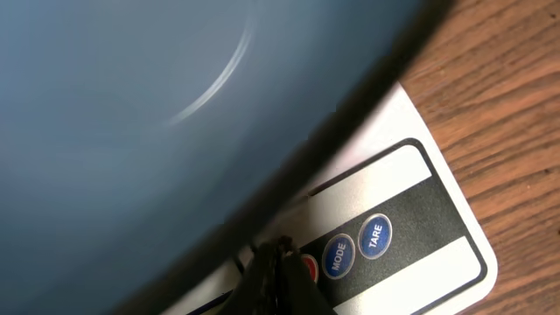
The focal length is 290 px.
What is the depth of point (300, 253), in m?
0.097
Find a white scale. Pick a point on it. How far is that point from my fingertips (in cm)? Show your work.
Where the fingertips would meet: at (278, 258), depth ≈ 9.5 cm
White scale: at (381, 227), depth ≈ 9.7 cm
Forward = object depth − fingertip depth = 9.7 − 9.5 = 0.2 cm
Right of the fingertips ≈ 3.5 cm
Down from the fingertips ≈ -1.0 cm
Total distance = √(forward² + right² + down²) = √(0.2² + 3.5² + (-1.0)²) = 3.6 cm
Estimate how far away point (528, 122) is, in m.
0.117
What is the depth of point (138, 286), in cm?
10.0
